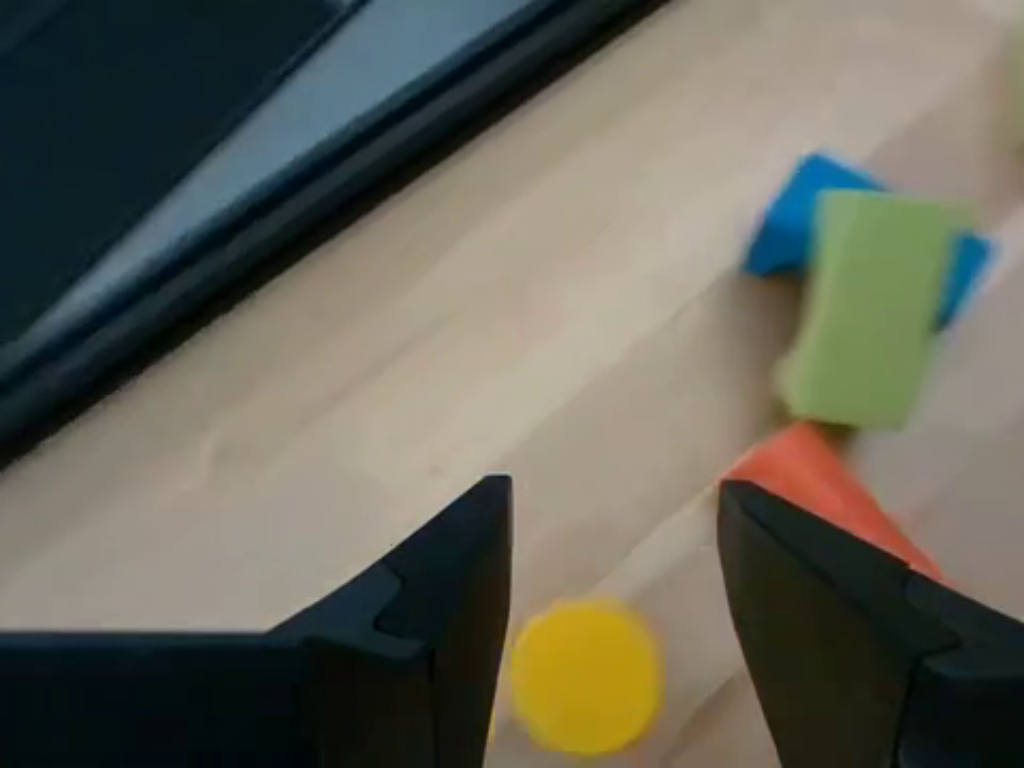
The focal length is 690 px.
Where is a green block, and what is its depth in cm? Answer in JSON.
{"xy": [850, 380], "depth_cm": 18.1}
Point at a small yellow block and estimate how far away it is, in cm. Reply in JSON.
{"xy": [583, 658], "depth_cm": 13.5}
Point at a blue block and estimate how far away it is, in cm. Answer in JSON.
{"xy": [781, 244], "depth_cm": 20.9}
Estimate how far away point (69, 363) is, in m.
0.216
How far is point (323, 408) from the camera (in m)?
0.221
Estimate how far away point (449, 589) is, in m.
0.068
